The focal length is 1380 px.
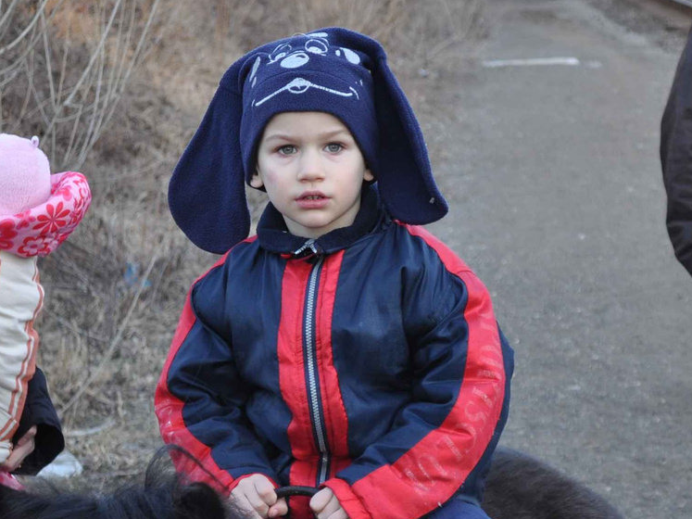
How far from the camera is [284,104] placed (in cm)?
265

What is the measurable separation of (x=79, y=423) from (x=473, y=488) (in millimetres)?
4369

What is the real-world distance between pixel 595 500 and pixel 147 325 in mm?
5262

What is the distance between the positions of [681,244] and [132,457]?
9.78ft

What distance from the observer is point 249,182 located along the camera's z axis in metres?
2.89

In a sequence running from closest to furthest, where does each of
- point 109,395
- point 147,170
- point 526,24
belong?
1. point 109,395
2. point 147,170
3. point 526,24

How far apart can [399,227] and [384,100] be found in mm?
266

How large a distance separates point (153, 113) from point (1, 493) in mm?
10658

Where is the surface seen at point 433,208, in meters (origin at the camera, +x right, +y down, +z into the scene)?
(0.18, -0.11, 2.88)

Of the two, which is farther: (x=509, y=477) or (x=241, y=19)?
(x=241, y=19)

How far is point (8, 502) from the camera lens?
7.27 feet

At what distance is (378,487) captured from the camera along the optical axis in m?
2.55

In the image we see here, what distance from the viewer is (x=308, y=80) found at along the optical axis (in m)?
2.68

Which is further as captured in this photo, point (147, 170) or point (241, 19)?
point (241, 19)

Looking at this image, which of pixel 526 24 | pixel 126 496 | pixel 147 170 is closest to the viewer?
pixel 126 496

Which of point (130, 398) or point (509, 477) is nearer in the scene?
point (509, 477)

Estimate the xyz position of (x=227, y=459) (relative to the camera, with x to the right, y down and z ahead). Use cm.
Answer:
(-22, 38, 267)

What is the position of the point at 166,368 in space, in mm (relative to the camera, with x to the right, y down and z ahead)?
(-364, 221, 2857)

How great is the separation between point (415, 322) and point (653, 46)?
2220cm

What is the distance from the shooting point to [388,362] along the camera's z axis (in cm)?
269

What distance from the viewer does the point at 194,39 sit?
15870mm

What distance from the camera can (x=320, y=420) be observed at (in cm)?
269

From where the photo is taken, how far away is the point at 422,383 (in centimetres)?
267
